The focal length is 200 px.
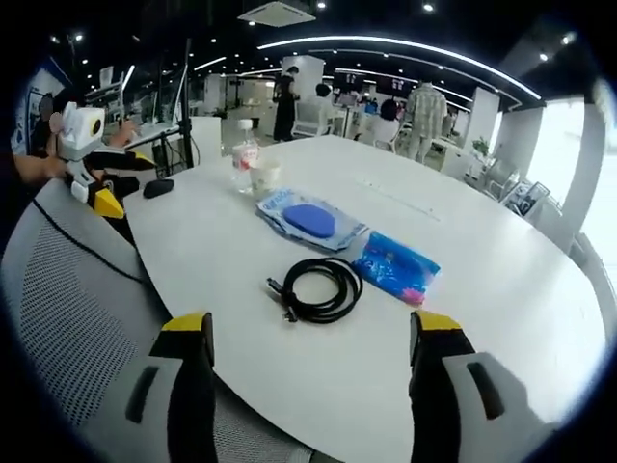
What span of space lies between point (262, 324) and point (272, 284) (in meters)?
0.056

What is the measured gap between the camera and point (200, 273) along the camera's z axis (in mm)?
272

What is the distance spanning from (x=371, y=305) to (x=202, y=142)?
7.144 feet

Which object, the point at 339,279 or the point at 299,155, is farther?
the point at 299,155

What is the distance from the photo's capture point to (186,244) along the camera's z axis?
0.317 m

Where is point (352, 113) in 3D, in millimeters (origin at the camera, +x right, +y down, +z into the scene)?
(783, -2195, 3434)

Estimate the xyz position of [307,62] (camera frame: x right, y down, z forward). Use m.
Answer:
(-0.125, -4.584, 4.295)

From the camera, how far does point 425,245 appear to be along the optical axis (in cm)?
38.6

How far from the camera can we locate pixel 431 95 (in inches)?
69.04

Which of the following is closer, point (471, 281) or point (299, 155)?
point (471, 281)

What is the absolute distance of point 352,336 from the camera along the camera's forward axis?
0.223m

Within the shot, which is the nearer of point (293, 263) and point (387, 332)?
point (387, 332)

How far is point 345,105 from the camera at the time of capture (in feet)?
10.459

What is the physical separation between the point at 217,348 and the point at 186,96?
96.0 centimetres

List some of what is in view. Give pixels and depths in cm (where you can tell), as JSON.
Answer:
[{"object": "blue packet", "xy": [397, 266], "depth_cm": 30.3}, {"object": "coiled black cable", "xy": [316, 287]}, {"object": "white table", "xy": [502, 281]}, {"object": "blue-lidded tray", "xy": [310, 220], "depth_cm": 39.5}]

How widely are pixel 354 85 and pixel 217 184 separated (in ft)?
11.545

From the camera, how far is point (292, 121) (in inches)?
127.07

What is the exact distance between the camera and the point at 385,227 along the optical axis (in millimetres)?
426
